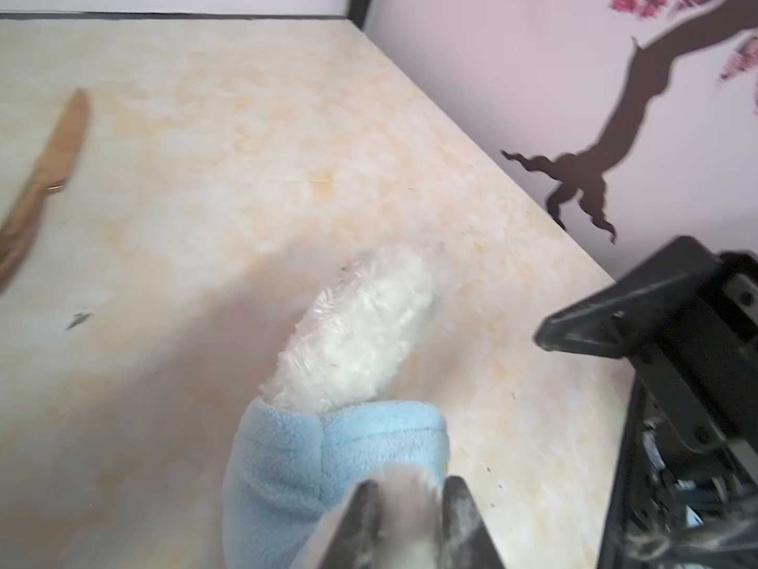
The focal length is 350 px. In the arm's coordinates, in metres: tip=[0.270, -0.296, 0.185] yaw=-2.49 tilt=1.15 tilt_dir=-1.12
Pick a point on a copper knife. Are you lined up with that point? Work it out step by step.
Copper knife: pixel (28, 201)
Spot straight below the gripper: (405, 504)
Gap right in the picture: about -0.218 m
Gap up in the picture: about 0.187 m
Picture right, in the arm's axes = (cos(yaw), sin(yaw)) = (cos(-2.49), sin(-2.49)) = (-0.795, -0.606)
Picture up, in the arm's axes = (-sin(yaw), cos(yaw)) = (0.606, -0.795)
Move = gap right * picture right + gap up * picture up = -0.218 * (-0.795, -0.606) + 0.187 * (0.606, -0.795) = (0.287, -0.017) m
New position = tip + move = (0.270, -0.296) + (0.287, -0.017) = (0.557, -0.313) m
Length of the move = sqrt(0.287^2 + (-0.017)^2) = 0.288 m
Lined up (within 0.02 m)? 0.288 >= 0.02, so no
